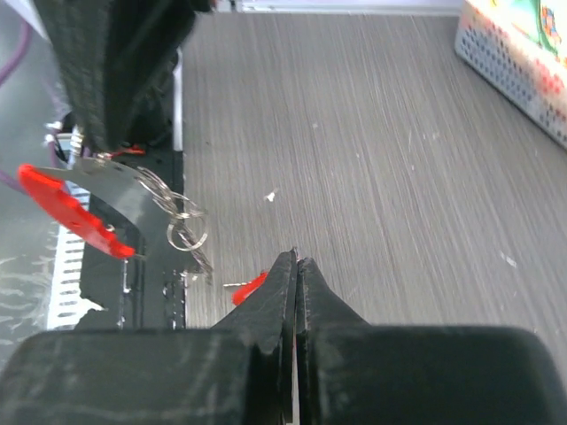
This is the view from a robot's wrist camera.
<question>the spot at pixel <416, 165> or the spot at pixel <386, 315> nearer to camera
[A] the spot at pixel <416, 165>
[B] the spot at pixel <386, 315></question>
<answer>B</answer>
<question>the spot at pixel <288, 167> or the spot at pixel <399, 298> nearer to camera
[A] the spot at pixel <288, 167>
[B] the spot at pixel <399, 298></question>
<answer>B</answer>
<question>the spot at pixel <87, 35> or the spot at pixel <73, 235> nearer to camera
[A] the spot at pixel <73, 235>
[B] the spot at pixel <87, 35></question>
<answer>B</answer>
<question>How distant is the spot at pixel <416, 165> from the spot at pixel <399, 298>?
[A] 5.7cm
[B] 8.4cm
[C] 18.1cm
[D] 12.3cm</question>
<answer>C</answer>
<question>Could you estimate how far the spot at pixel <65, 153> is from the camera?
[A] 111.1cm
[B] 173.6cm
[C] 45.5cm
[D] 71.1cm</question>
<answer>C</answer>
